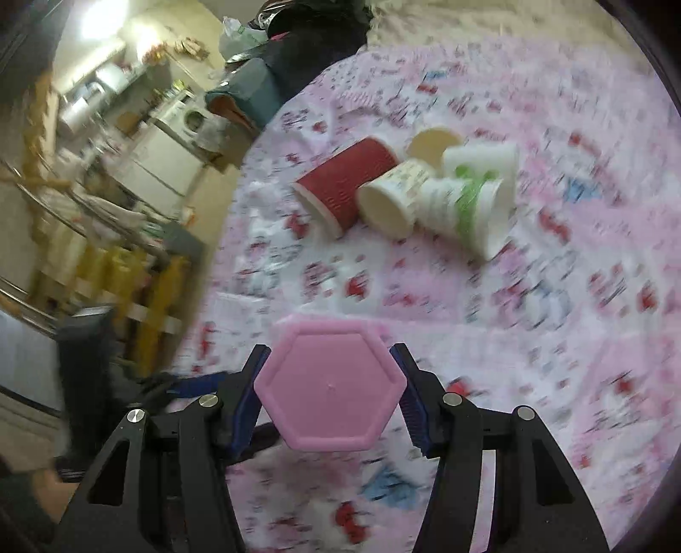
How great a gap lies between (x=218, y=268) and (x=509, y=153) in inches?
18.17

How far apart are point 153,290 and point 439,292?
166.4cm

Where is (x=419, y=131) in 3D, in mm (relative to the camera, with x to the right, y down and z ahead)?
(102, -173, 252)

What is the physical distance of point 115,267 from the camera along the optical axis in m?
1.355

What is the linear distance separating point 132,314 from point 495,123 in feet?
6.256

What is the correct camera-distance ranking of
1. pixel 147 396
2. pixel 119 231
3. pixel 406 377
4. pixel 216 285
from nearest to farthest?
pixel 406 377 → pixel 147 396 → pixel 216 285 → pixel 119 231

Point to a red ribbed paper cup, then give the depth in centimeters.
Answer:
(349,187), 27.7 centimeters

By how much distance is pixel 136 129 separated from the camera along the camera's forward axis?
67.06 inches

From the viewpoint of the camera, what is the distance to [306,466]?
0.675ft

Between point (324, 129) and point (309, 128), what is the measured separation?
3.1 centimetres

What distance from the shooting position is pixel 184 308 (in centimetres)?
144.8

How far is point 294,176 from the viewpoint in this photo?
1.332ft

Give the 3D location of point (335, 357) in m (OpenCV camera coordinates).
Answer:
(0.002, 0.028, 0.097)

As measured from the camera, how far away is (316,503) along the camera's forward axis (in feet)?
0.609

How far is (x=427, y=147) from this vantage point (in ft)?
0.830

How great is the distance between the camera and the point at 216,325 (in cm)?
35.1

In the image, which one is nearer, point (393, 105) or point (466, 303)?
point (466, 303)

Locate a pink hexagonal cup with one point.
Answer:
(329, 389)

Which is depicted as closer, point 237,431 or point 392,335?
point 237,431
